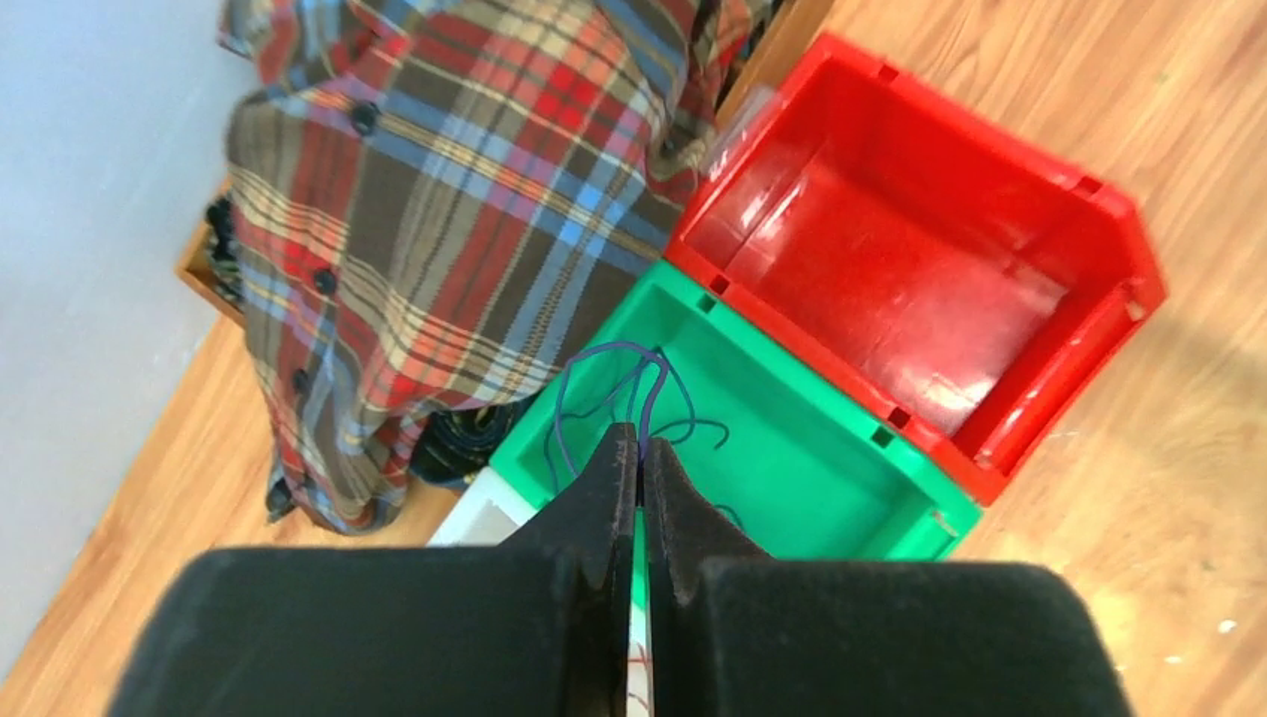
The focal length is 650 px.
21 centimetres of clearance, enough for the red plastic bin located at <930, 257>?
yes
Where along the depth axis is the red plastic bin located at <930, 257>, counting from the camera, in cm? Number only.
32.4
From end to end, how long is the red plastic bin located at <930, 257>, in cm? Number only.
17.9
